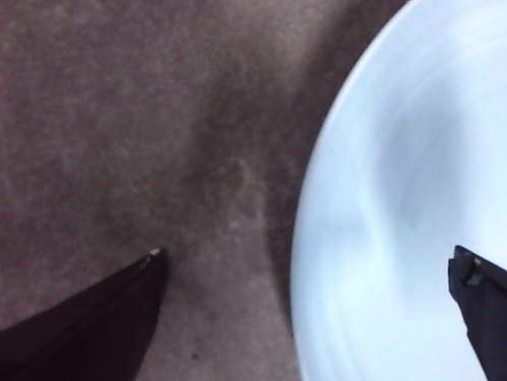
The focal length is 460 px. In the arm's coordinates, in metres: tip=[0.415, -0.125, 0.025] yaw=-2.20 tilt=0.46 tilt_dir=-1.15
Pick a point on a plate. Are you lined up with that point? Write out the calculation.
Plate: pixel (474, 131)
Spot straight below the gripper: (308, 263)
Gap right in the picture: about 0.061 m
Gap up in the picture: about 0.041 m
Picture right, in the arm's axes = (cos(yaw), sin(yaw)) = (cos(-2.20), sin(-2.20)) = (-0.589, -0.808)
Picture up, in the arm's axes = (-sin(yaw), cos(yaw)) = (0.808, -0.589)
Move = gap right * picture right + gap up * picture up = 0.061 * (-0.589, -0.808) + 0.041 * (0.808, -0.589) = (-0.003, -0.073) m
New position = tip + move = (0.415, -0.125) + (-0.003, -0.073) = (0.412, -0.198) m
Length of the move = sqrt((-0.003)^2 + (-0.073)^2) = 0.073 m
Lined up (within 0.02 m)? 0.073 >= 0.02, so no
